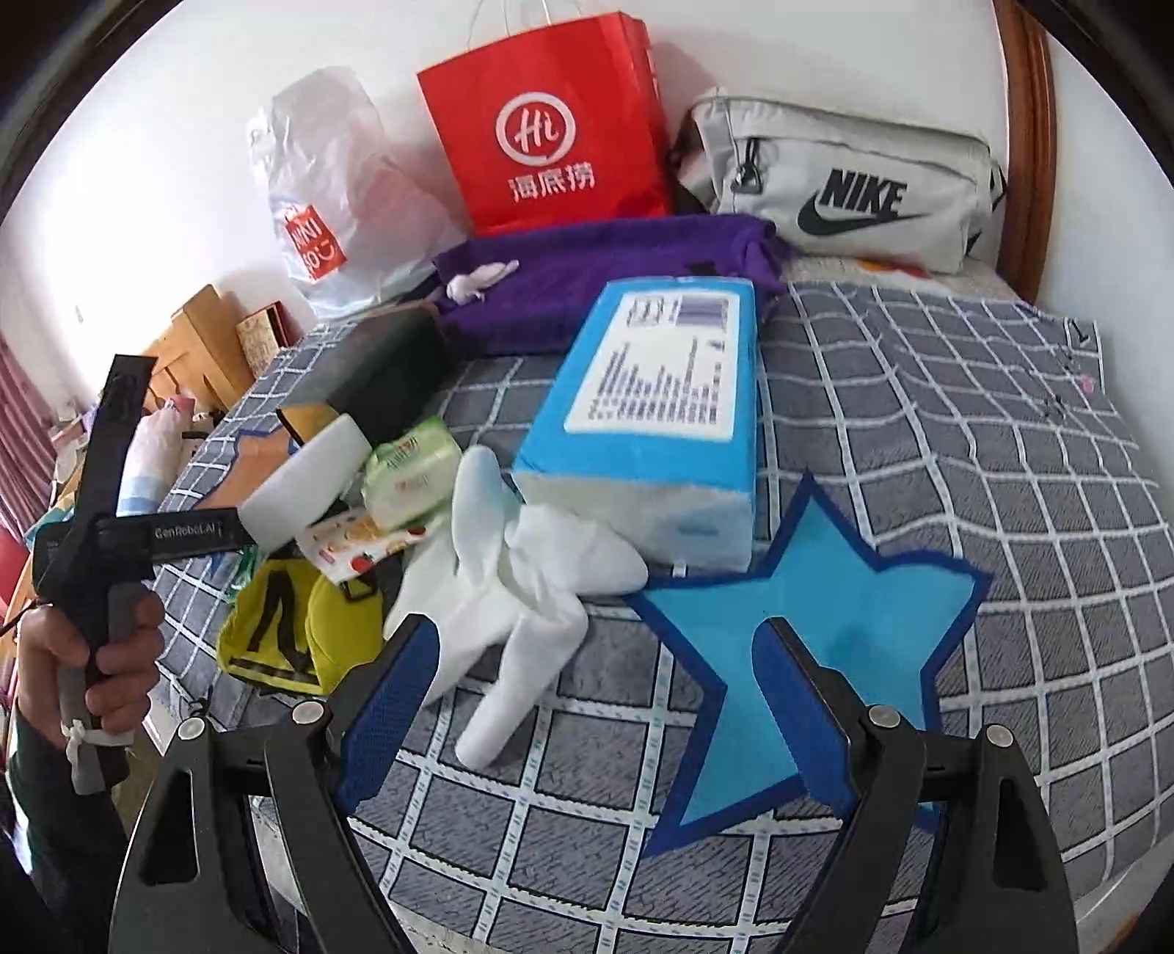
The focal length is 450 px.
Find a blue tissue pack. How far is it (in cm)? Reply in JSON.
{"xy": [637, 442], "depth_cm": 16.1}
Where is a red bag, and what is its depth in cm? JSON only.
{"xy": [552, 127], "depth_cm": 34.0}
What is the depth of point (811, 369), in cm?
25.5
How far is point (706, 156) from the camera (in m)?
0.356
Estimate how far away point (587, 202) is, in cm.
40.4
